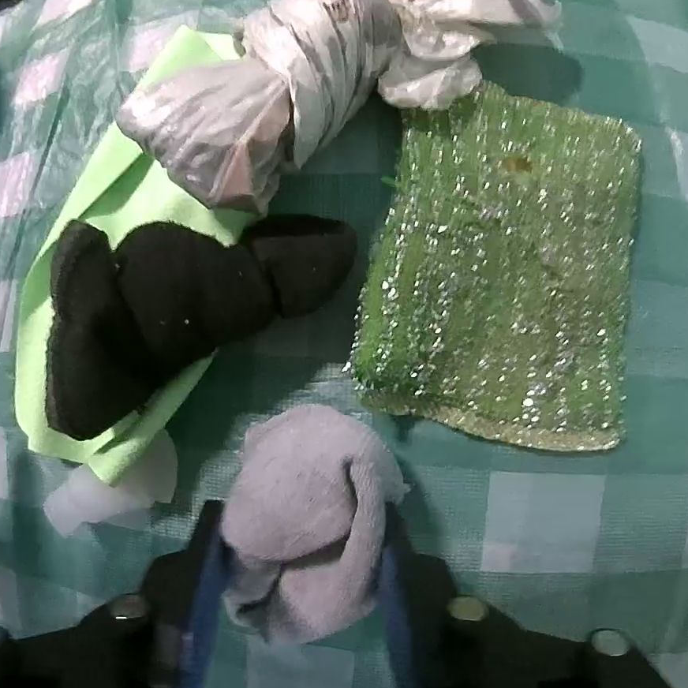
Which would the camera see as farther away: the light green cloth at column 123, row 188 or the knotted grey-white cloth at column 303, row 517? -> The light green cloth
Work out how far the light green cloth at column 123, row 188 is from the knotted grey-white cloth at column 303, row 517. Roughly is fine. -> 5in
Does a 0.8in opening suffice to grasp the knotted grey-white cloth at column 303, row 517 across its width? -> No
